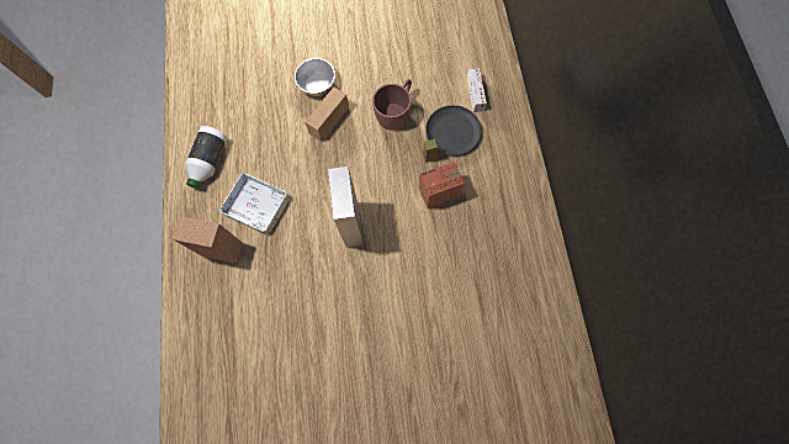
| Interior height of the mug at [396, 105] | 2.8 inches |
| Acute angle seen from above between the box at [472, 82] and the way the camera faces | 4 deg |
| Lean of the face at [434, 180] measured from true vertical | 90 deg |
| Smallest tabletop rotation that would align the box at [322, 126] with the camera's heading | 37 deg |
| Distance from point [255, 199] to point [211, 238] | 8.1 inches |
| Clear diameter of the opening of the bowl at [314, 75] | 3.8 inches |
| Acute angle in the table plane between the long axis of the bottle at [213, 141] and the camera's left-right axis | 76 deg |
